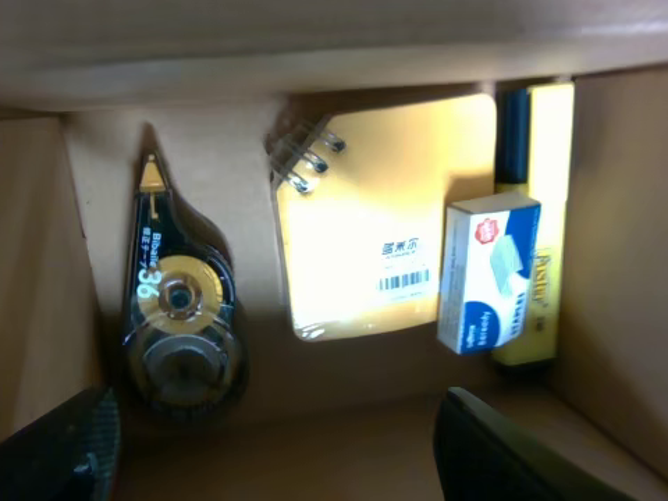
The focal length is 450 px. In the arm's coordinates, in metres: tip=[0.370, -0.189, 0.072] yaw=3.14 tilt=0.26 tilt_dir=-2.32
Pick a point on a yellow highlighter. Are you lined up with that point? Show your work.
Yellow highlighter: at (537, 110)
Going straight down, the gripper lands at: (237, 296)
Error right in the image ≈ 0.101 m
Error up in the image ≈ 0.064 m
Image right, in the arm's axes = (cos(yaw), sin(yaw)) = (cos(3.14), sin(3.14)) = (-1.000, 0.002)
Image up, in the arm's axes = (-sin(yaw), cos(yaw)) = (-0.002, -1.000)
Move = error right × image right + error up × image up = 0.101 × (-1.000, 0.002) + 0.064 × (-0.002, -1.000) = (-0.101, -0.064) m
New position = tip + move = (0.370, -0.189) + (-0.101, -0.064) = (0.269, -0.253) m
Distance to move = √((-0.101)² + (-0.064)²) = 0.120 m
Lined up (within 0.02 m)? 0.120 ≥ 0.02, so no
